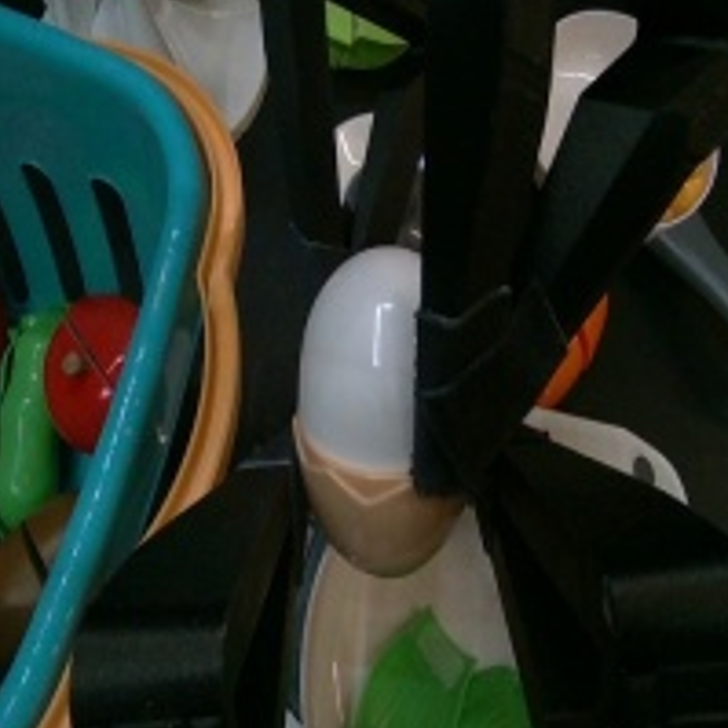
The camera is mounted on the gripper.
**Question:** Along the viewing direction, how far away is pixel [1, 488] in cm? Say it as you would aloud.
**Answer:** Twenty-five centimetres

**Question:** Which object has the greater depth, pixel [38, 503] or pixel [565, 64]?
**Answer:** Pixel [565, 64]

**Question:** what is distance of pixel [78, 327] to the camera
Report lengths in cm. Say it as you would aloud.
**Answer:** Twenty-five centimetres

**Question:** Need depth of pixel [228, 221] from the camera. Report lengths in cm. Say it as you would aloud.
**Answer:** Nineteen centimetres

**Question:** Pixel [210, 214] — depth in cm? Say it as you would aloud.
**Answer:** Nineteen centimetres

**Question:** depth from camera for pixel [170, 16]
Report lengths in cm. Say it as you would aloud.
**Answer:** Thirty-five centimetres

